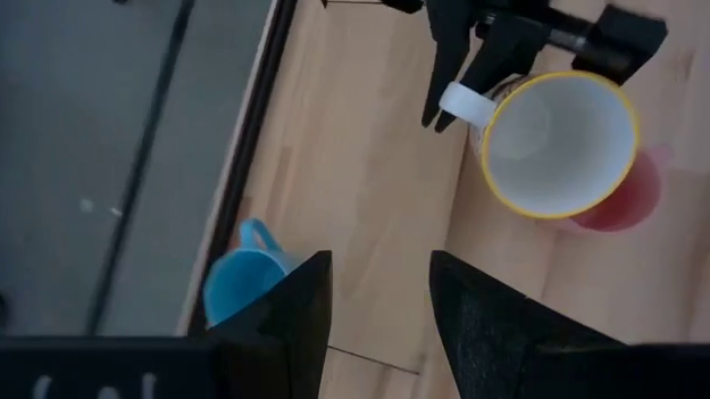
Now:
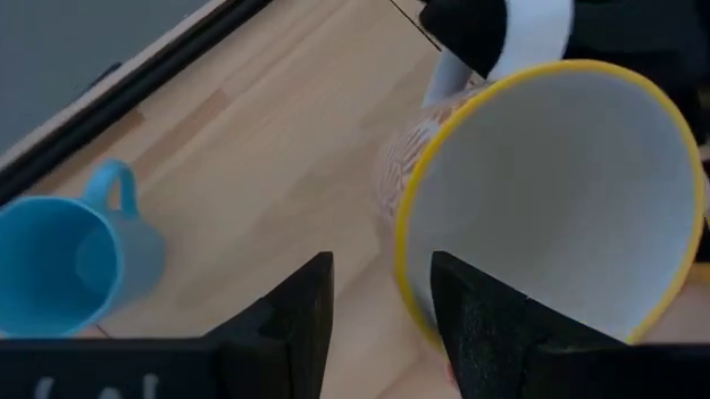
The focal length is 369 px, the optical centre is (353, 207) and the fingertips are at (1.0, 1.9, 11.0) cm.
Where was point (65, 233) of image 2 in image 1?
[256, 268]
